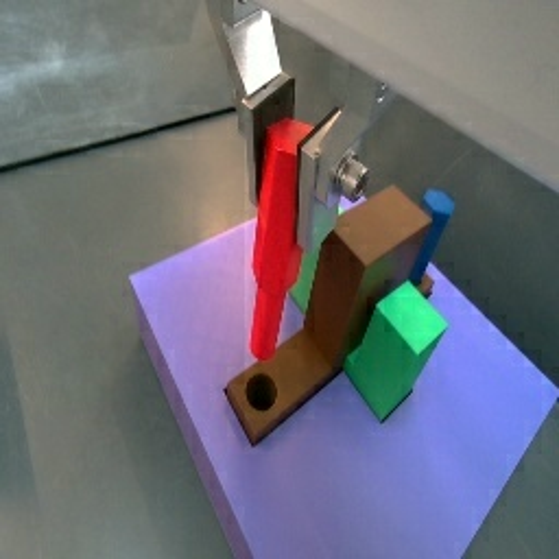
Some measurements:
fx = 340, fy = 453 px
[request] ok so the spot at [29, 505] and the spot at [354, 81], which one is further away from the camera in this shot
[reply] the spot at [29, 505]
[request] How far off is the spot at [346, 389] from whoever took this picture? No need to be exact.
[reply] about 9 inches
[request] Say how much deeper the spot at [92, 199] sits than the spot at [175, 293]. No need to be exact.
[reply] about 5 inches
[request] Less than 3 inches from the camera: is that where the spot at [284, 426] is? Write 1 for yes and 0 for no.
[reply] 0
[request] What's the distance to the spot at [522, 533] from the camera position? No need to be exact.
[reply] about 10 inches
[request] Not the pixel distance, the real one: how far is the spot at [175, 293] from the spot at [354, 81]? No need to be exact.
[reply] about 7 inches
